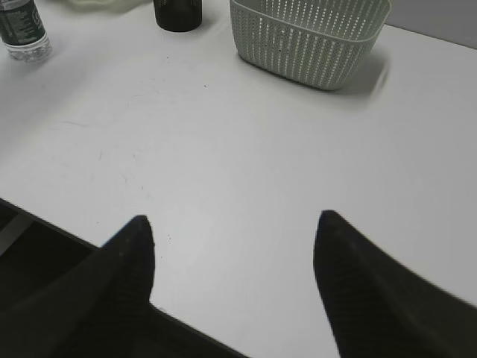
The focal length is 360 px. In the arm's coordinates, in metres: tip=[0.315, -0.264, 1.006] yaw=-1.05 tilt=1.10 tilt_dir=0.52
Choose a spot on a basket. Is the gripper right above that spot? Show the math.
Basket: at (314, 42)
Going straight down, the gripper lands: below the picture
Gap right in the picture: about 0.104 m
Gap up in the picture: about 0.348 m
Picture right, in the arm's axes = (cos(yaw), sin(yaw)) = (cos(-1.05), sin(-1.05)) = (0.498, -0.867)
Picture up, in the arm's axes = (-sin(yaw), cos(yaw)) = (0.867, 0.498)
Move = gap right * picture right + gap up * picture up = 0.104 * (0.498, -0.867) + 0.348 * (0.867, 0.498) = (0.354, 0.083) m
Goal = tip + move = (0.315, -0.264) + (0.354, 0.083) = (0.669, -0.181) m
Length of the move = sqrt(0.354^2 + 0.083^2) = 0.364 m
Lined up (within 0.02 m)? 0.364 >= 0.02, so no
